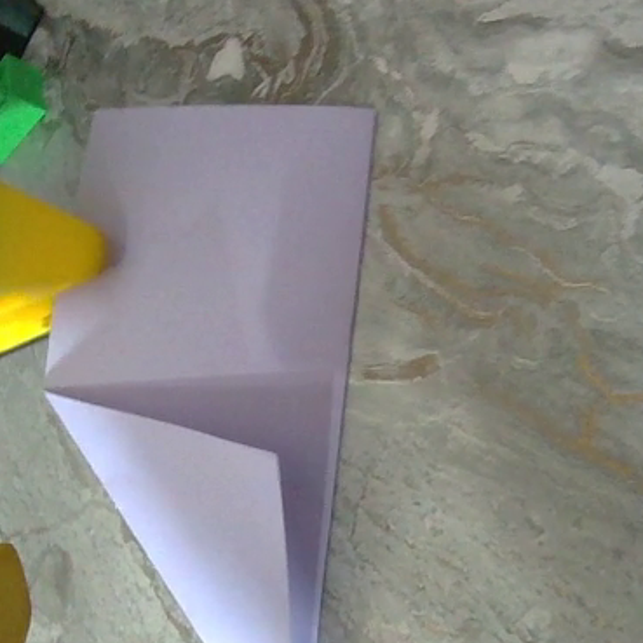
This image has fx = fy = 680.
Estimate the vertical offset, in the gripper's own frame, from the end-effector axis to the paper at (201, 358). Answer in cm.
down by 3.7 cm
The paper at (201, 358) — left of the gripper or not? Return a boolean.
true
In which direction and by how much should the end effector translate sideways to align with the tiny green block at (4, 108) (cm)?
left by 16.7 cm
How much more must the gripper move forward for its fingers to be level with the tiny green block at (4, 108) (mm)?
287 mm
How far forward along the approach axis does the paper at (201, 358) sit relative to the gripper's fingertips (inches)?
5.0 in
